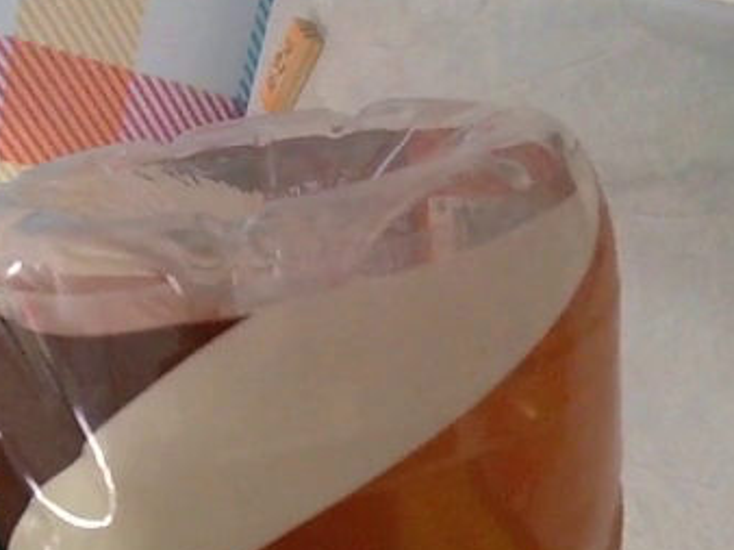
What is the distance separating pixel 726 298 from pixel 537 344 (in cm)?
24.9

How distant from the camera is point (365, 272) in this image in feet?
0.20

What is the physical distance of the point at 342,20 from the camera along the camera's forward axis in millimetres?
544

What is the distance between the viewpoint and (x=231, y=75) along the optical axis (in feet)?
2.29

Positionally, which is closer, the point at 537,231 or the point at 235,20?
the point at 537,231

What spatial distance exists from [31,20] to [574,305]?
0.63 metres

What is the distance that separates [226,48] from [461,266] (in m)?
0.66

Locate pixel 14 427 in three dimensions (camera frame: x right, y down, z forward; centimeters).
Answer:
(-2.5, 1.1, 6.0)

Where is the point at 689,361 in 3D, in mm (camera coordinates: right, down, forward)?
(111, 30, 296)

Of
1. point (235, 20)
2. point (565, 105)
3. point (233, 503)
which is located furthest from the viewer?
point (235, 20)

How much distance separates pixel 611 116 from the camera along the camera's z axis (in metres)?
0.35

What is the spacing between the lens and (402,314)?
0.197 feet

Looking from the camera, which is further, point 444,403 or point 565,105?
point 565,105

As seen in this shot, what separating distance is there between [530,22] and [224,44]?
355 mm

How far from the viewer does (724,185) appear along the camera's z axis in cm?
29.7

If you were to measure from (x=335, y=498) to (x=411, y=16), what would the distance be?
451 mm

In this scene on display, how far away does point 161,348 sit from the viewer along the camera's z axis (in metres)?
0.06

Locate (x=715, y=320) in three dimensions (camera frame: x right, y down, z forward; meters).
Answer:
(0.118, 0.016, 0.291)

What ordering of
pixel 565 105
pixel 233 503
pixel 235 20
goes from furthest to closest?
pixel 235 20
pixel 565 105
pixel 233 503

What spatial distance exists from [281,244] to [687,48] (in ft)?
0.97

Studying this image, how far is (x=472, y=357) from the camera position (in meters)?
0.06

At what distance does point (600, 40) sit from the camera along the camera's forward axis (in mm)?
357

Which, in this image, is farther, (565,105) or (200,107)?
(200,107)
